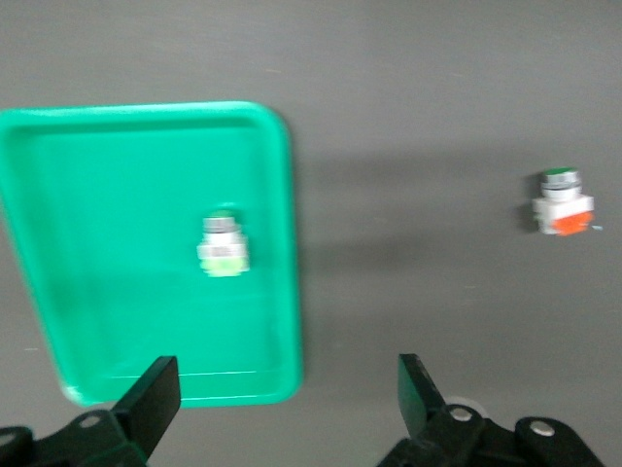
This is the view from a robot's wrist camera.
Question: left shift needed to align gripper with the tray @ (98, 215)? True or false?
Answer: true

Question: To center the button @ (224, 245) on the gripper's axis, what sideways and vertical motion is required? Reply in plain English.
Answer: 8 cm to the left and 4 cm up, then it's aligned.

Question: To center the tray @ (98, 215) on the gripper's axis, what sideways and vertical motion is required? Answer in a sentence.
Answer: To line the gripper up with the tray @ (98, 215) in its own frame, it should move 21 cm to the left and 7 cm up.

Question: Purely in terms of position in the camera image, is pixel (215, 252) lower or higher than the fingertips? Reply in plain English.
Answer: In the camera image, pixel (215, 252) appears higher than the fingertips.

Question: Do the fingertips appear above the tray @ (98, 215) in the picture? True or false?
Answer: False.

